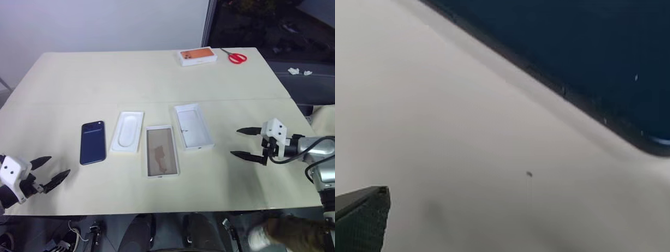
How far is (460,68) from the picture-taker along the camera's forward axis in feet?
0.559

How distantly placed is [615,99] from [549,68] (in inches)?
0.94

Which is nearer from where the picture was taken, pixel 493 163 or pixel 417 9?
pixel 493 163

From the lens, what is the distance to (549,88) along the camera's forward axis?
0.157 meters

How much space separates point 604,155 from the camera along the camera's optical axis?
0.460 feet

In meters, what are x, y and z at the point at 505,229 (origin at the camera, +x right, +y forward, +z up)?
(0.001, 0.129, -0.029)

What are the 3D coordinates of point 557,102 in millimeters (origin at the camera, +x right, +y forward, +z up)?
(18, 154, 7)

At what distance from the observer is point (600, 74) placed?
0.484 feet

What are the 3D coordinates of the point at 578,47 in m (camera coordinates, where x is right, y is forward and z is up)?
(0.025, 0.156, 0.026)

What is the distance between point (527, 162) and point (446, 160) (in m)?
0.025

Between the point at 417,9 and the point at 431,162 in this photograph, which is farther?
the point at 417,9

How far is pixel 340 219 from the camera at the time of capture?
0.077 meters

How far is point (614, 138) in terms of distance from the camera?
14.3 cm

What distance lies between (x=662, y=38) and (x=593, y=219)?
6.7 centimetres

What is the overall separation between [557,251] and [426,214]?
0.039 metres

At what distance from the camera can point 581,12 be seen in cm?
16.7

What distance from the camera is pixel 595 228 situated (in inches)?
4.96

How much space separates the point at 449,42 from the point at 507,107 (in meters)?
0.041

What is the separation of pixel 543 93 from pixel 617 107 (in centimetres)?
2.8

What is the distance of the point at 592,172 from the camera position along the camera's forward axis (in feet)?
0.449
